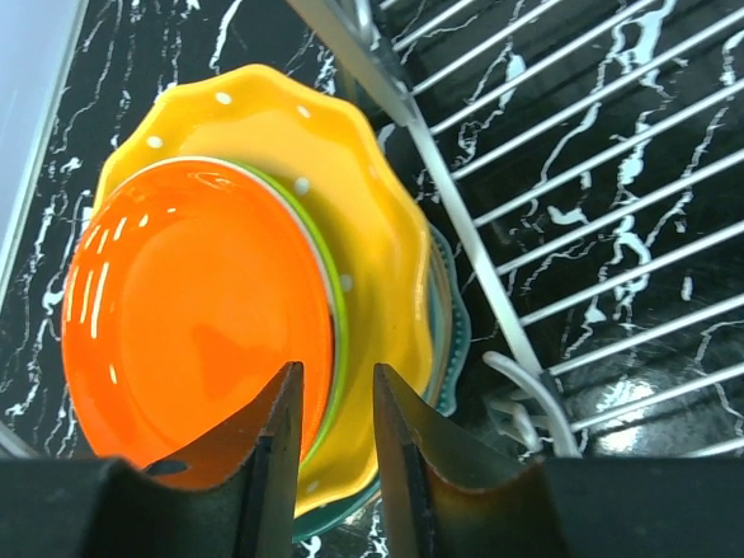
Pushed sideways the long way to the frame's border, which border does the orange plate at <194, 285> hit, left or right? right
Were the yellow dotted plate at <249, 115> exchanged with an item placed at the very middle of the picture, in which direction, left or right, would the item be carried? left
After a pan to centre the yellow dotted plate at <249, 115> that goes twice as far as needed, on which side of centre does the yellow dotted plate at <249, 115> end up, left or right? right
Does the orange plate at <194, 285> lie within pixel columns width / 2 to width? no
